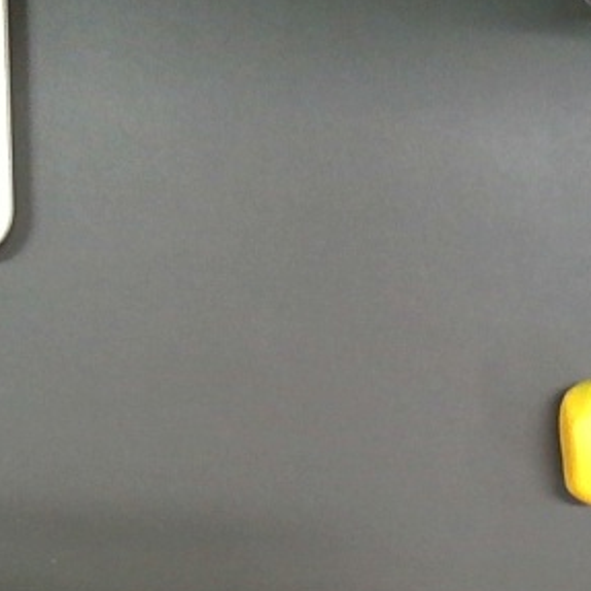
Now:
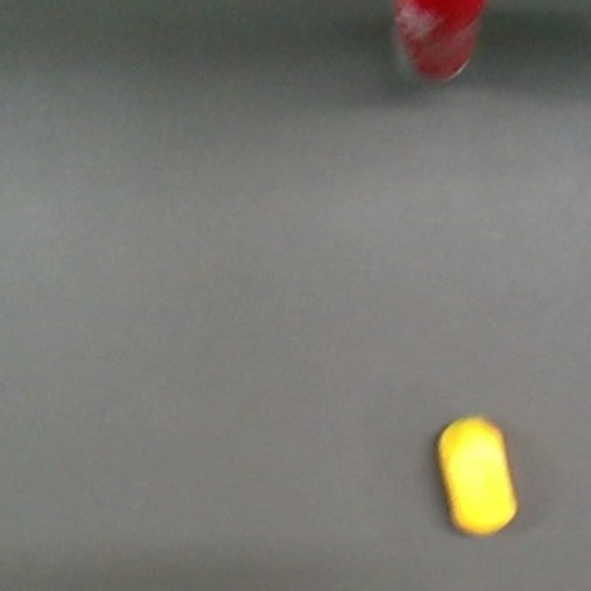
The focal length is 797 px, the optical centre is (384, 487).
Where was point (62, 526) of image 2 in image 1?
[148, 445]
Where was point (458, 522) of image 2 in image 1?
[571, 489]
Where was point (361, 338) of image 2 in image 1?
[492, 281]
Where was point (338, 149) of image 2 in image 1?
[496, 72]
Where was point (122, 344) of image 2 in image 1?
[236, 259]
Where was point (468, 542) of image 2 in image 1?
[577, 512]
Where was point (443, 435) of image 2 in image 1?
[568, 395]
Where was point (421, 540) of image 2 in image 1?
[524, 504]
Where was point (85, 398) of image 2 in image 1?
[189, 312]
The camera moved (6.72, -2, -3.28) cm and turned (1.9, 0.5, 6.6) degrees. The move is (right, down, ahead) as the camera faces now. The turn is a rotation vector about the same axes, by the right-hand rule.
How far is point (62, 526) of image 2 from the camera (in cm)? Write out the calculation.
Same point in image 1: (148, 445)
Lens distortion: small
Corrected for the turn = (148, 445) rotated by (-1.9, -0.5, -6.6) degrees = (139, 499)
Parallax in x = 139 - 62 = 77 px
Pixels from centre = 139 - 384 = -245 px
Depth = (focal length * move right - pixels from centre * move ahead) / parallax = (797 * 6.72 - (-245) * (-3.28)) / 77 = (5355.84 - 803.6) / 77 = 4552.24 / 77 = 59.1 cm
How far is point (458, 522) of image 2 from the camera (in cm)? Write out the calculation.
Same point in image 1: (571, 489)
Lens distortion: small
Corrected for the turn = (571, 489) rotated by (-1.9, -0.5, -6.6) degrees = (564, 494)
Parallax in x = 564 - 458 = 106 px
Pixels from centre = 564 - 384 = 180 px
Depth = (focal length * move right - pixels from centre * move ahead) / parallax = (797 * 6.72 - 180 * (-3.28)) / 106 = (5355.84 - (-590.4)) / 106 = 5946.24 / 106 = 56.1 cm
